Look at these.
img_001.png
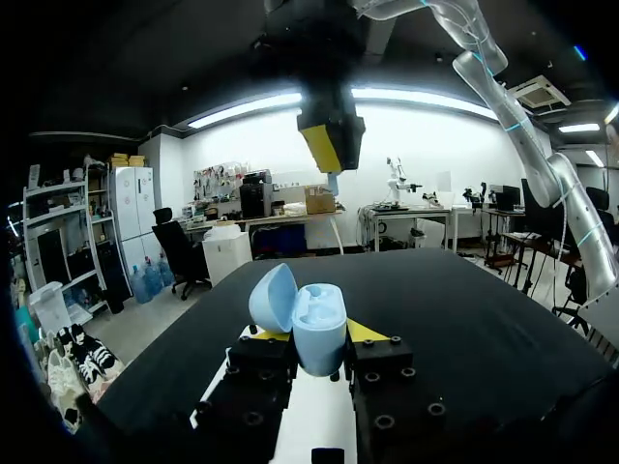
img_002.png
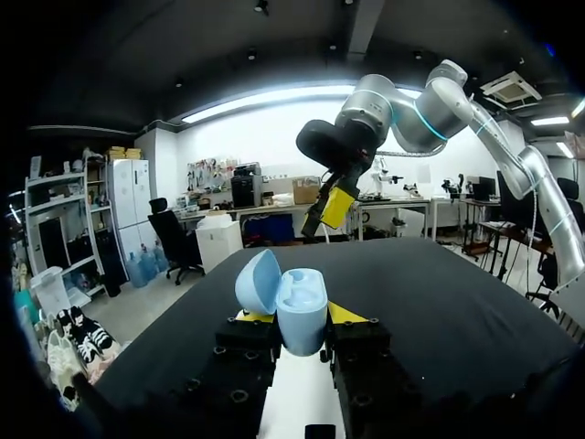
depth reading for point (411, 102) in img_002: 0.3 m.
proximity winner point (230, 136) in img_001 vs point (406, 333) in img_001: Point (406, 333) in img_001.
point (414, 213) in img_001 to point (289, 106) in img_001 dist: 2.5 m.
